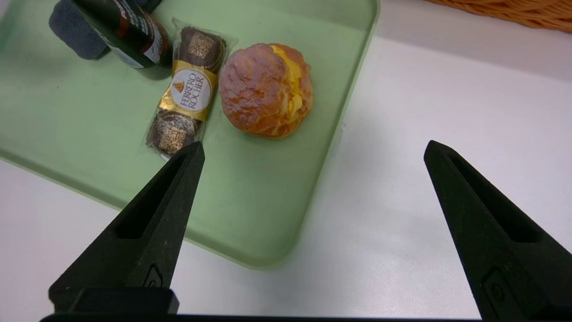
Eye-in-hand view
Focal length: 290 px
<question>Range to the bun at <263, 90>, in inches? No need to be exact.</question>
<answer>About 8in from the camera.</answer>
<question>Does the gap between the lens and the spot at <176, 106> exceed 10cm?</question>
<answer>yes</answer>
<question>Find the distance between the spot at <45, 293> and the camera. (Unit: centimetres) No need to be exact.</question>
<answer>27cm.</answer>
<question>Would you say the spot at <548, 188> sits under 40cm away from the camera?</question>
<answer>yes</answer>
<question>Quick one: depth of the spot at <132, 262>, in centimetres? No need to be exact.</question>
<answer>About 7cm.</answer>
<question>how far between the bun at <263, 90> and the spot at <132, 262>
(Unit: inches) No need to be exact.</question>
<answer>My estimate is 6in.</answer>
